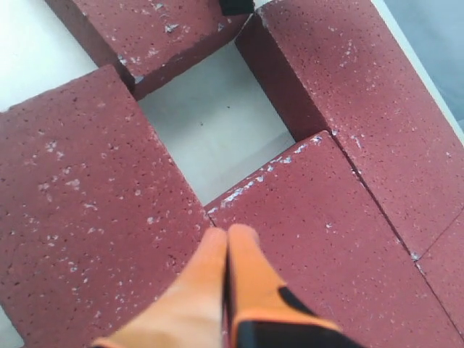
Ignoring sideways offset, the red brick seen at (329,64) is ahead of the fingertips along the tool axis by 20.0 cm.
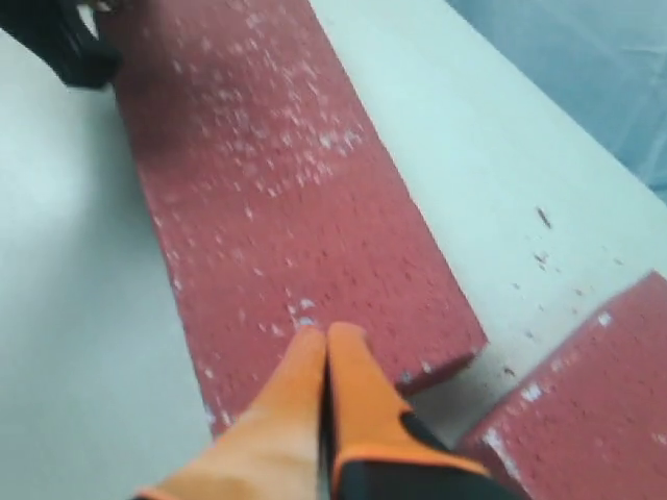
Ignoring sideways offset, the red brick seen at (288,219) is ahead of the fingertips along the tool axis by 10.9 cm.
